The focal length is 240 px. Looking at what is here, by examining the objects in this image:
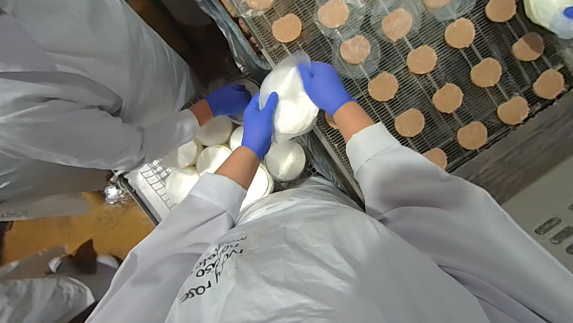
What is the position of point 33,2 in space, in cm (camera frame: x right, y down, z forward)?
(-36.4, -22.8, 35.0)

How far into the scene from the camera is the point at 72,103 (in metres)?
0.40

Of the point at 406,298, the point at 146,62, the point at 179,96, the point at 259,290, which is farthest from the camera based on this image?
the point at 179,96

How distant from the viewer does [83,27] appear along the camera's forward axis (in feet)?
1.33

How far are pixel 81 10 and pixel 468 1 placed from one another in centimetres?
81.6

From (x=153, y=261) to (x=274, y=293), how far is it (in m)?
0.24

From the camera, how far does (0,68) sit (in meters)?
0.32

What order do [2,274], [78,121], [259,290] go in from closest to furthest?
[259,290] < [78,121] < [2,274]

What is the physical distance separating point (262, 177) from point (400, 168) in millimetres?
525

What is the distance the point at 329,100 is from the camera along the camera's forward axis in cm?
45.3

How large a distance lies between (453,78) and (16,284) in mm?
1891

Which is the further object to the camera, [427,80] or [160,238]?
[427,80]

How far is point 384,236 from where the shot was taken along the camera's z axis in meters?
0.25

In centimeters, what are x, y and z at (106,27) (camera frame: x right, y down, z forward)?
(-33.1, -24.6, 44.8)

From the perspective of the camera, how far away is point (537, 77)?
597mm

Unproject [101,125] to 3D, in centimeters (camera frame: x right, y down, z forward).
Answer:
(-35.8, -6.9, 47.3)

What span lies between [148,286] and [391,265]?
270 mm

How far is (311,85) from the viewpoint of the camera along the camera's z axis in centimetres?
45.9

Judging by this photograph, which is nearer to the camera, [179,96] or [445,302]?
[445,302]

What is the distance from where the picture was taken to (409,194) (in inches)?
14.51

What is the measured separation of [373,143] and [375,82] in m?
0.26

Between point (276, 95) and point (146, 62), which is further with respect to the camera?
point (146, 62)

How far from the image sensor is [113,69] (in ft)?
1.50
